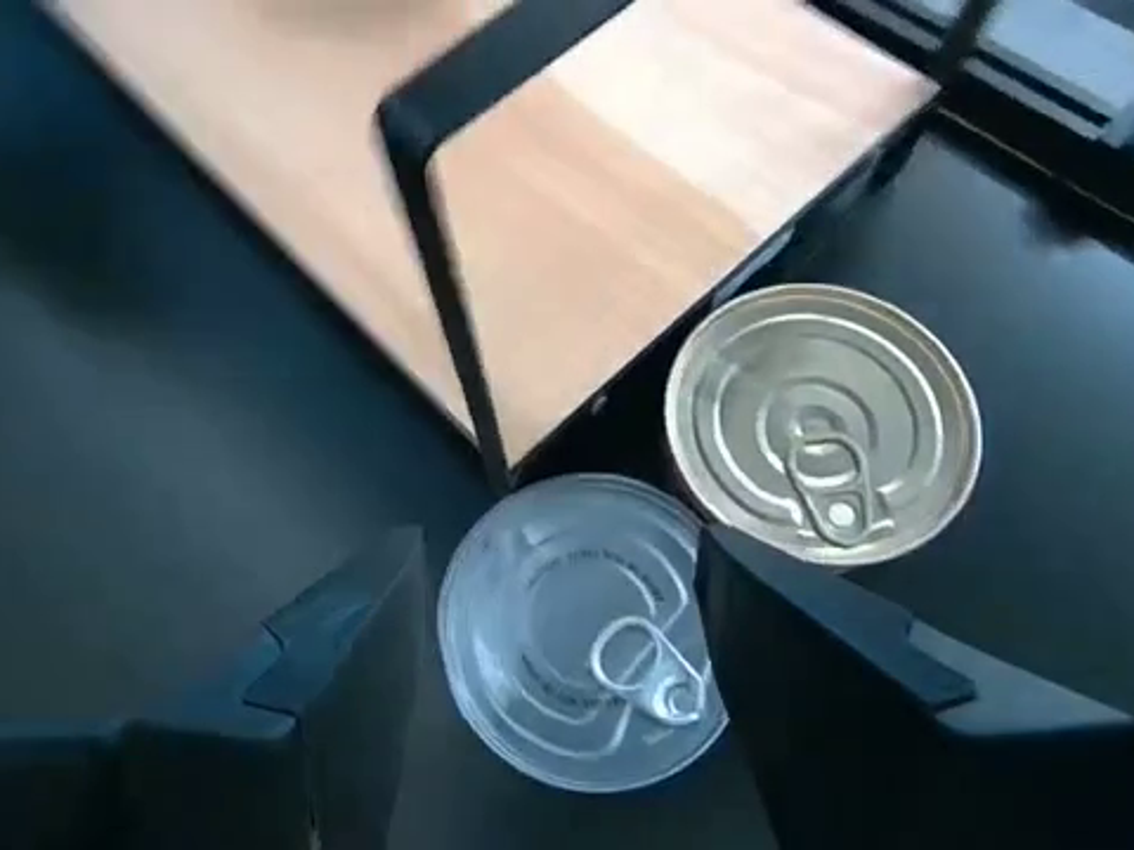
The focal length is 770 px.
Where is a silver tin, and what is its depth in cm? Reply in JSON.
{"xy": [582, 626], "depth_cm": 21.4}
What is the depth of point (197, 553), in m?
0.266
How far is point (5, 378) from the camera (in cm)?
30.2
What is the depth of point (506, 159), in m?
0.262
